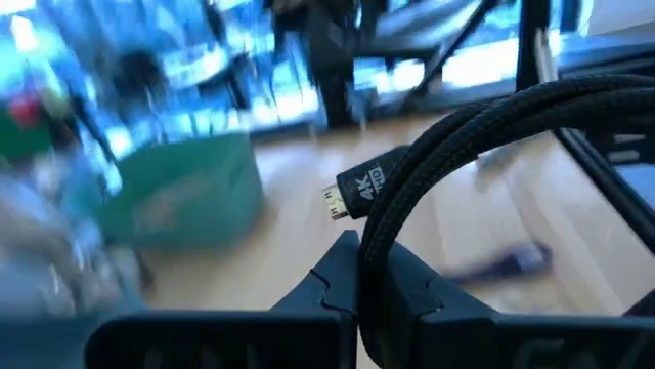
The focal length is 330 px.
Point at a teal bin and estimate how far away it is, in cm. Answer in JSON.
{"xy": [187, 201], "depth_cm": 42.0}
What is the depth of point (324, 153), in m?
0.66
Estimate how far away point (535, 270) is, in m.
0.34
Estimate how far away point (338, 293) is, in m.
0.07
